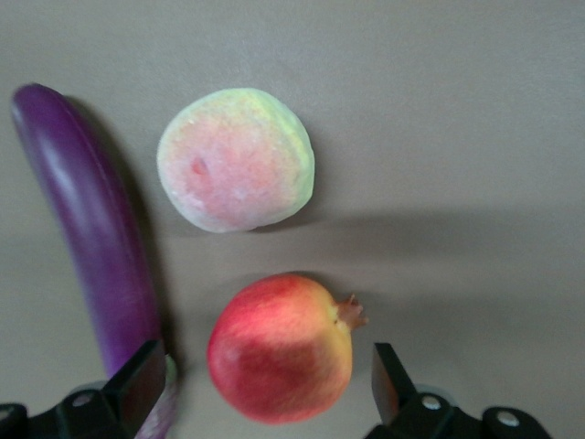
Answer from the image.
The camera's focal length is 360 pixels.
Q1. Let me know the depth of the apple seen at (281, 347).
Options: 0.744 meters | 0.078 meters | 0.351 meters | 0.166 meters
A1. 0.166 meters

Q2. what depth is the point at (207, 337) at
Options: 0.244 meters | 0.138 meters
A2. 0.244 meters

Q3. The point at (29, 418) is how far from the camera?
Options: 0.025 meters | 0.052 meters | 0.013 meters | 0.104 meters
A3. 0.104 meters

